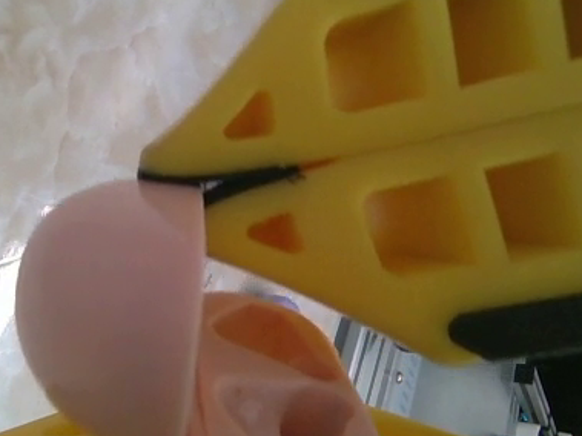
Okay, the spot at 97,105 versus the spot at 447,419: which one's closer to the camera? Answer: the spot at 97,105
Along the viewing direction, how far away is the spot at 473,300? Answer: approximately 6.8 cm
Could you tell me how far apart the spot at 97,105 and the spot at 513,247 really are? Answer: approximately 19.9 cm
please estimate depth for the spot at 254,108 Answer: approximately 6.8 cm
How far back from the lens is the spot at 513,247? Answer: approximately 7.0 cm
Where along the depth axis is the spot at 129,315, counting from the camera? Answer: approximately 5.3 cm
